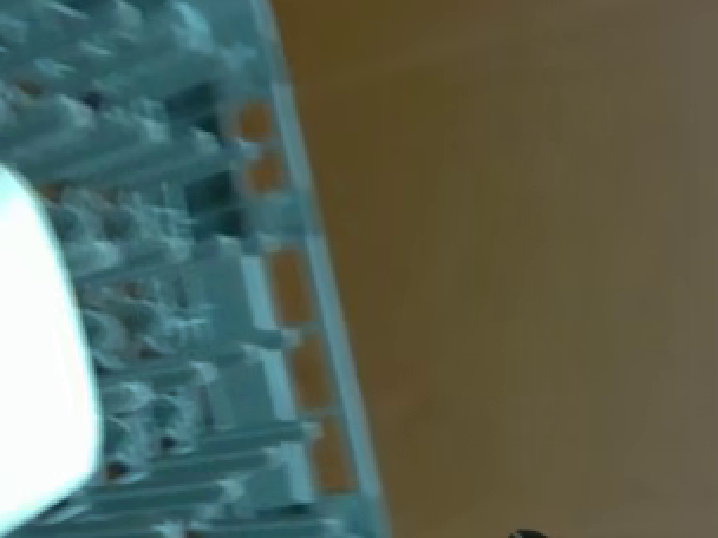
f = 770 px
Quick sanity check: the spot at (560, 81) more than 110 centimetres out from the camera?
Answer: No.
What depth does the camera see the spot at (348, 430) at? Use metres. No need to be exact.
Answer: The depth is 0.46 metres.
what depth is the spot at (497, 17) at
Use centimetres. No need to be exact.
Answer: Somewhere near 60 centimetres.
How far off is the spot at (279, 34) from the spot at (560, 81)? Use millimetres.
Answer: Estimated: 221 millimetres.
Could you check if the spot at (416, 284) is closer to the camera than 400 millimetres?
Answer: No.
